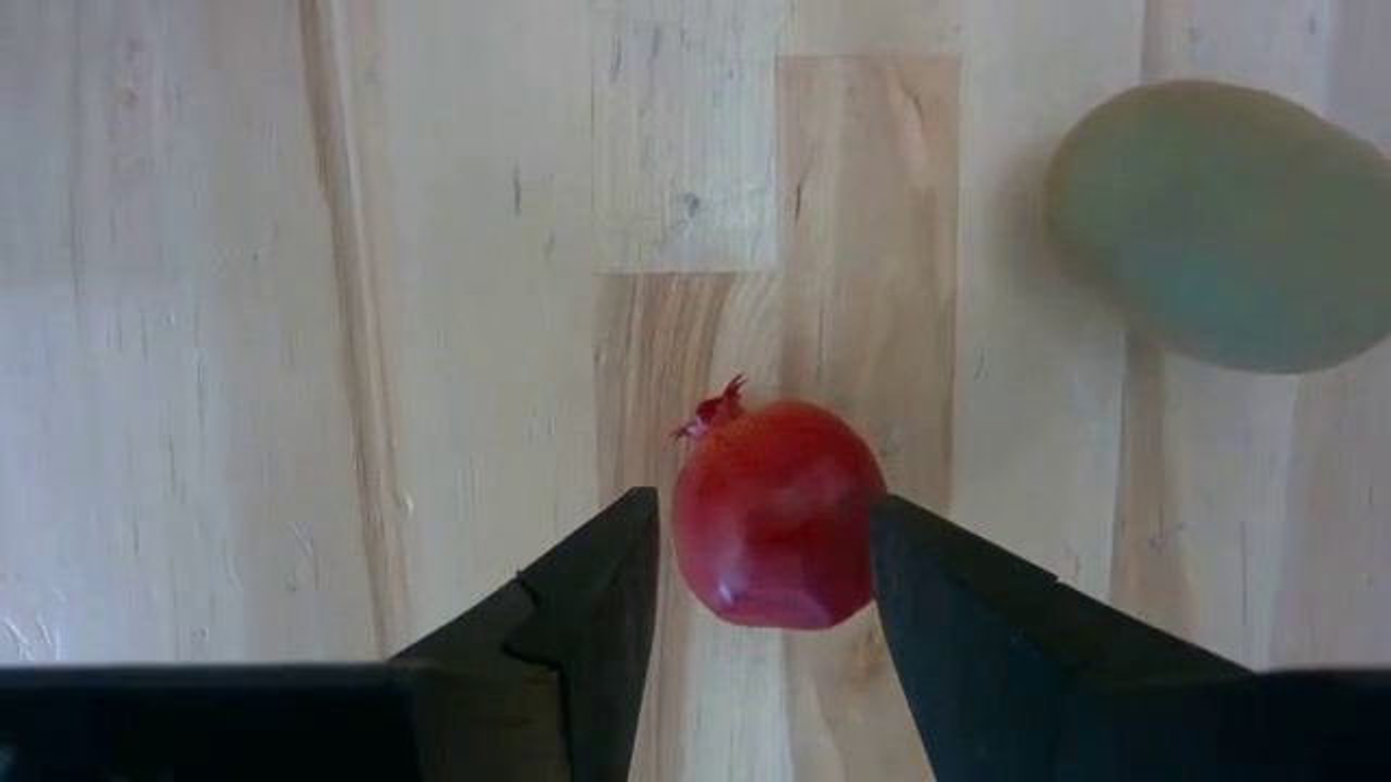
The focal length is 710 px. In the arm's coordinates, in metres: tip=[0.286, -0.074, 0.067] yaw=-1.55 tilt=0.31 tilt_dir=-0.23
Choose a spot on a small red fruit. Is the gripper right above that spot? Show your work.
Small red fruit: at (777, 515)
Where the gripper would land: (747, 494)
Error right in the image ≈ 0.006 m
Error up in the image ≈ -0.003 m
Image right, in the arm's axes = (cos(yaw), sin(yaw)) = (cos(-1.55), sin(-1.55)) = (0.021, -1.000)
Image up, in the arm's axes = (-sin(yaw), cos(yaw)) = (1.000, 0.021)
Move = error right × image right + error up × image up = 0.006 × (0.021, -1.000) + (-0.003) × (1.000, 0.021) = (-0.003, -0.006) m
New position = tip + move = (0.286, -0.074) + (-0.003, -0.006) = (0.283, -0.080) m
Length of the move = √((-0.003)² + (-0.006)²) = 0.007 m
Lined up (within 0.02 m)? 0.007 < 0.02, so yes
